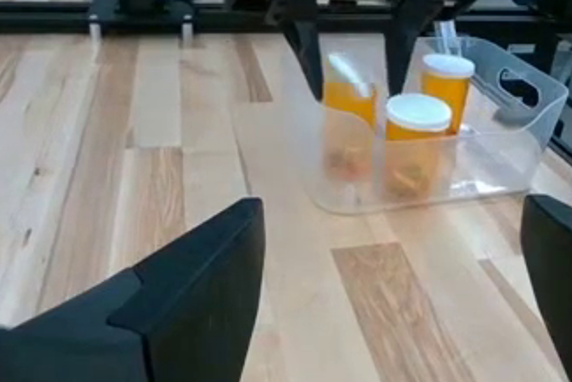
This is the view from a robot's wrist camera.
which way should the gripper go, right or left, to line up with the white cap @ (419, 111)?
Right.
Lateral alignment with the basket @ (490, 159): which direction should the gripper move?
Right.
